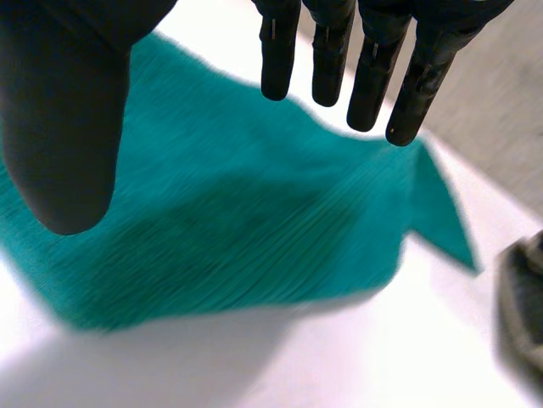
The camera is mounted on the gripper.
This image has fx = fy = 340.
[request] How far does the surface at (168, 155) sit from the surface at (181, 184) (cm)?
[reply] About 2.7 cm.
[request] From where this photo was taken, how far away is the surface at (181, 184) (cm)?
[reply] Approximately 20.7 cm.
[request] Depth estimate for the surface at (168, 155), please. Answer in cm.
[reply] 22.1 cm, roughly.
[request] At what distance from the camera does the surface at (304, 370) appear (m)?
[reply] 0.160 m or so.
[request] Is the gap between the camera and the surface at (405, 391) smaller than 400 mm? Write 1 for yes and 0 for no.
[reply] 1
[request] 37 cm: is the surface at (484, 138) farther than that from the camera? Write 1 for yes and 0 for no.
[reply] 1
